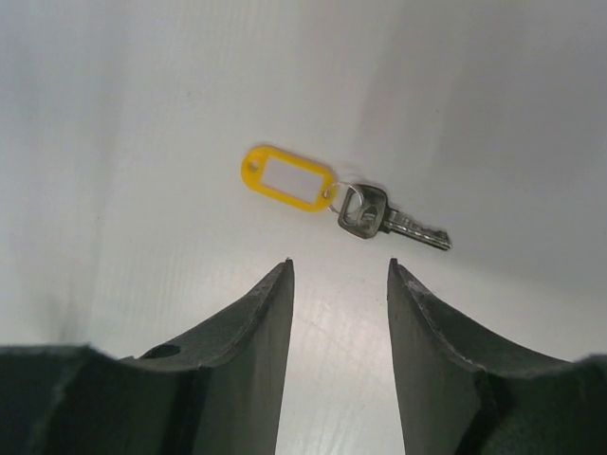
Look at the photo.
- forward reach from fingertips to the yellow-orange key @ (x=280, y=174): 6.6 cm
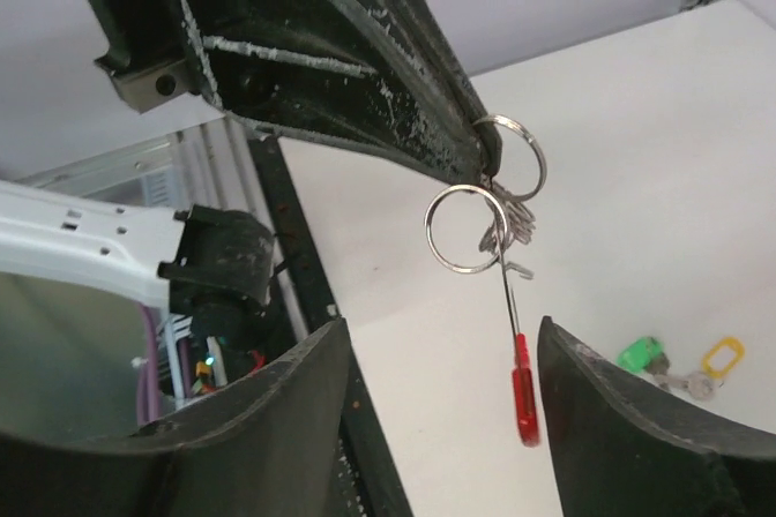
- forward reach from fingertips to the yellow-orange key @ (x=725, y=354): 15.3 cm
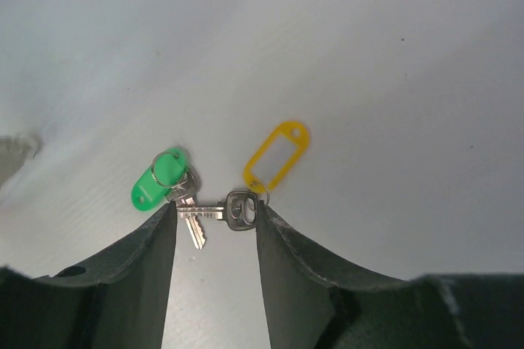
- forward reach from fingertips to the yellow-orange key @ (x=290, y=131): 5.9 cm
